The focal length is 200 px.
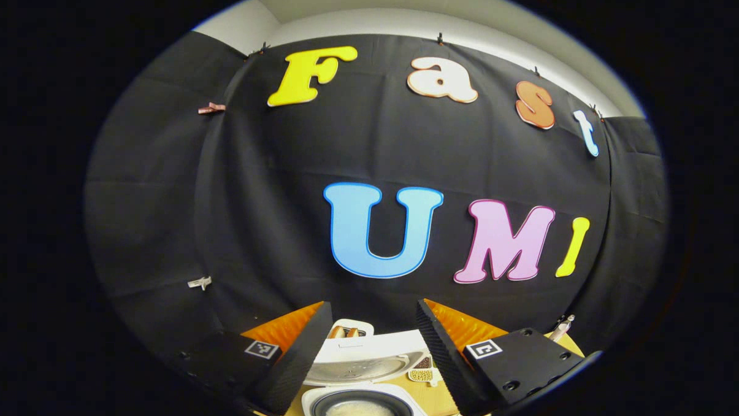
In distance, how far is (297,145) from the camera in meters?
0.551

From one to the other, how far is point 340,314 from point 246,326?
442 mm

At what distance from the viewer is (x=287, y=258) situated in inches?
22.46

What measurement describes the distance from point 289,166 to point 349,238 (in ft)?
1.021

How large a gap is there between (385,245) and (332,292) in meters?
0.248

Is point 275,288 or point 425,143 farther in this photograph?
point 275,288

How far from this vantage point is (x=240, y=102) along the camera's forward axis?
540mm

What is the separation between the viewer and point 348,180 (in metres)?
0.549

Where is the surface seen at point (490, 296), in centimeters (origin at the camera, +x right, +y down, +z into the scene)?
(41.0, 33.3, 50.5)

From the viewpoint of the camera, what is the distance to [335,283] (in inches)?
22.45

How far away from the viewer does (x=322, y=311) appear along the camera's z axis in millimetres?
119

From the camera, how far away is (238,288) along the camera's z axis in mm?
559

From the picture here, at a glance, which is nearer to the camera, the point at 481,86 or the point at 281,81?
the point at 481,86

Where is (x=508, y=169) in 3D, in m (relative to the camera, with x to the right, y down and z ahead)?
(0.430, -0.140, 0.489)

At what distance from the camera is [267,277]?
0.574 meters

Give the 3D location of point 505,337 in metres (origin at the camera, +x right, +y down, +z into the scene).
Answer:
(0.069, 0.073, 0.059)

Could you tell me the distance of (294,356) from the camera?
0.206 feet

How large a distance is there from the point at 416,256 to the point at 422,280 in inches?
3.62

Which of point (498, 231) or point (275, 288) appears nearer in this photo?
point (498, 231)

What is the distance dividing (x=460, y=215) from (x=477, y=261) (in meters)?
0.178

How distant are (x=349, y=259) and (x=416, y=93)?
62.0 centimetres
